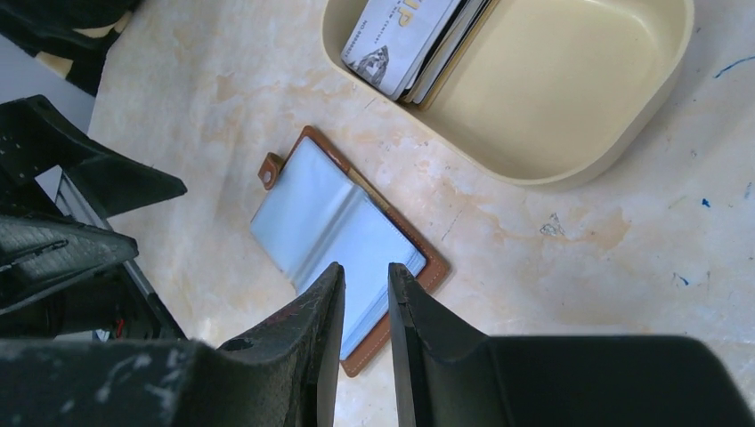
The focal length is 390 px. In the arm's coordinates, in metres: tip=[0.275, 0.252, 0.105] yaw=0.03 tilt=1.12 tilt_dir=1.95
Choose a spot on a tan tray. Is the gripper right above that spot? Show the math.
Tan tray: pixel (554, 92)
Spot straight below the gripper: (461, 269)
Gap right in the picture ≈ 0.057 m
Gap up in the picture ≈ 0.090 m
Picture right, in the arm's axes = (cos(yaw), sin(yaw)) = (cos(0.03), sin(0.03)) = (1.000, 0.030)
Picture up, in the arm's axes = (-sin(yaw), cos(yaw)) = (-0.030, 1.000)
Move = gap right · picture right + gap up · picture up = 0.057 · (1.000, 0.030) + 0.090 · (-0.030, 1.000) = (0.054, 0.092) m
Target = tip + move = (0.275, 0.252) + (0.054, 0.092) = (0.329, 0.344) m
Length of the move = √(0.054² + 0.092²) = 0.107 m
Lined up (within 0.02 m)? 0.107 ≥ 0.02, so no
